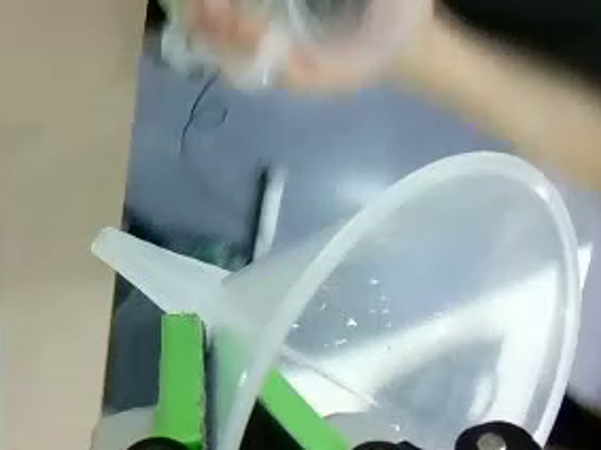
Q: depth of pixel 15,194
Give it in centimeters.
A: 50.3 centimeters
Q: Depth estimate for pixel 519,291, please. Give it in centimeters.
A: 19.0 centimeters
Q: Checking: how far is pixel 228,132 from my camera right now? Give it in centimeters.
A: 198.1 centimeters
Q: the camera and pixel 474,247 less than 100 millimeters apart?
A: no
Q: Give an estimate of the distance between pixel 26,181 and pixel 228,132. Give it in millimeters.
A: 1490 millimeters
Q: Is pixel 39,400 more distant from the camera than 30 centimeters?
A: yes
